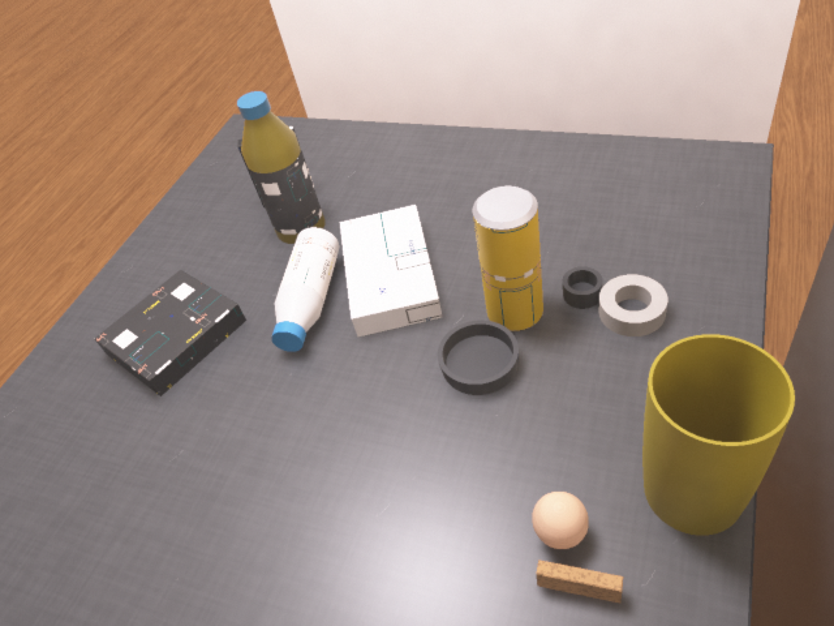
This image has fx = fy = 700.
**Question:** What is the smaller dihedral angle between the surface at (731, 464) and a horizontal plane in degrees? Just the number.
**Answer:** 89

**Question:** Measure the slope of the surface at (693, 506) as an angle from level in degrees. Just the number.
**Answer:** 87

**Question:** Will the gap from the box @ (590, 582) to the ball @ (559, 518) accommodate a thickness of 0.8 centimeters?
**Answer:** yep

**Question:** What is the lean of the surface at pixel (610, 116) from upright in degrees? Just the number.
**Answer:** 0

